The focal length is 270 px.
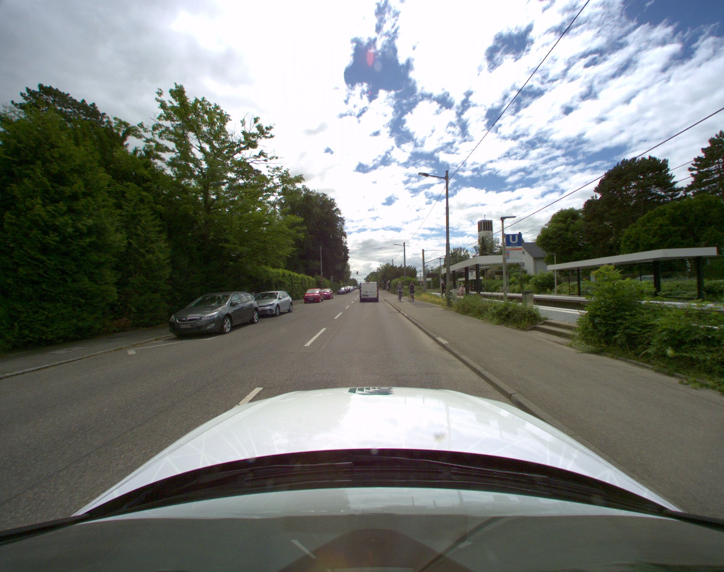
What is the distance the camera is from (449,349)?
6343 millimetres

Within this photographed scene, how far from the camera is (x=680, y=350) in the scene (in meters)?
4.30

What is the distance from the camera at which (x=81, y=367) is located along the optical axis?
5.98 m

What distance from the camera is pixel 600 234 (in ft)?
119

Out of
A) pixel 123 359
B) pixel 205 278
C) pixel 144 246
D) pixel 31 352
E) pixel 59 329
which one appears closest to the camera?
pixel 123 359

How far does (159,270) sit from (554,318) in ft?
50.6

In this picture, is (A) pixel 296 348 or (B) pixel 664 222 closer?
(A) pixel 296 348

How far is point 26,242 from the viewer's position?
7273 millimetres

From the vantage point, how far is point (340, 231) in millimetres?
66965

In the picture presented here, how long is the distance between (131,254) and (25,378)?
22.7ft

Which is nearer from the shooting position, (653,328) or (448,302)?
(653,328)

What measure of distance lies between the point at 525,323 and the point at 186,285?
14513 millimetres

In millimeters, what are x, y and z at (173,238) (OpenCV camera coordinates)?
(-10073, -2347, 14052)

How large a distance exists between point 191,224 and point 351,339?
637 inches

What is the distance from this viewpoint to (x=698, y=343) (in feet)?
13.6

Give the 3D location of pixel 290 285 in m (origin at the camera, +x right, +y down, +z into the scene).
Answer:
(-8.59, 0.15, 30.56)

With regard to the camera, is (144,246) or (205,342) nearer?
(205,342)

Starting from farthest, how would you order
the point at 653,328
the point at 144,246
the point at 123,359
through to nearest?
the point at 144,246
the point at 123,359
the point at 653,328

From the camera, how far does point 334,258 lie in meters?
69.7

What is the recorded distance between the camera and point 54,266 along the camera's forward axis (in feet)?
25.5

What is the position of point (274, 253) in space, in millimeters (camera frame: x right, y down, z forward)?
(-6290, -2074, 18521)

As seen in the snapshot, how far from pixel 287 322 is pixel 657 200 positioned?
49.7 m

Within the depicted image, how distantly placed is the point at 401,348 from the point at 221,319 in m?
6.41
